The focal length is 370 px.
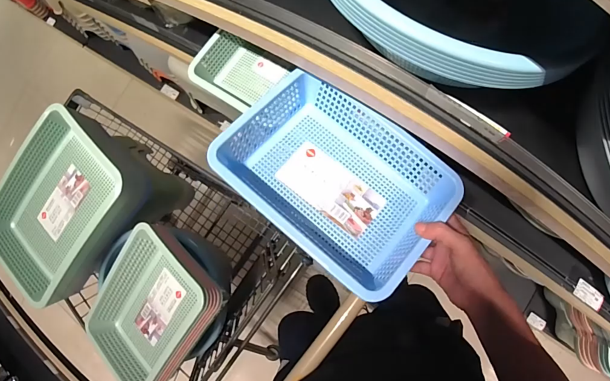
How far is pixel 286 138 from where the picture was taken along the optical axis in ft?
1.71

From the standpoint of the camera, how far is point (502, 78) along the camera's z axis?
26.0cm

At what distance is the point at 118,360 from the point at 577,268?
0.93m

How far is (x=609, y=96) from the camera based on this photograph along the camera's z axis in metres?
0.24

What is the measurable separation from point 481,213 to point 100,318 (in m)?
0.77

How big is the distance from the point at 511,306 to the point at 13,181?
2.702ft

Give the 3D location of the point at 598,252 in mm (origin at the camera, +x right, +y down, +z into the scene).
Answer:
(355, 69, 344)

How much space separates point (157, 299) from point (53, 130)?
0.37 meters

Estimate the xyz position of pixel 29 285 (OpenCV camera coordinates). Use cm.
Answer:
(-51.9, 16.1, 53.4)

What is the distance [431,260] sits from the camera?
0.46 metres

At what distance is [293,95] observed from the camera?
1.650 ft

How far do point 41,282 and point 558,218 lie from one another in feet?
2.74

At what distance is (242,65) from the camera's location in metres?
0.74

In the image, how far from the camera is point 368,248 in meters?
0.47

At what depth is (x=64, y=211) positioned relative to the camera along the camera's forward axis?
1.983 ft

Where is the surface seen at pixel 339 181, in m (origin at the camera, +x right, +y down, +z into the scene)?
(0.046, -0.012, 0.504)

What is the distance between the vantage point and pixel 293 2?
0.43m
